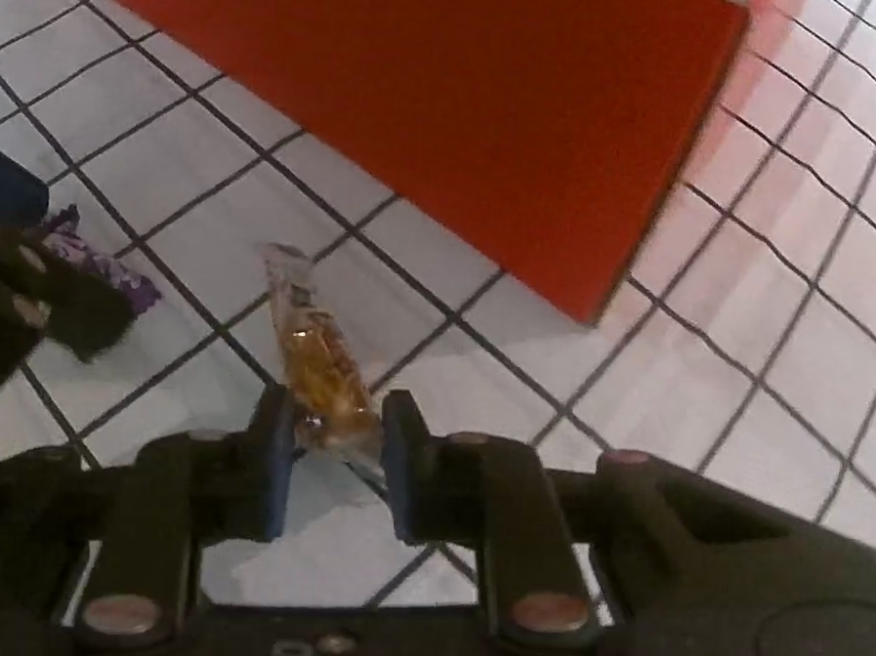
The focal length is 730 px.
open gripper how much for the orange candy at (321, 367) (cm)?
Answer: 1.4
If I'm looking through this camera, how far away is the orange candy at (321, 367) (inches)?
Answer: 5.8
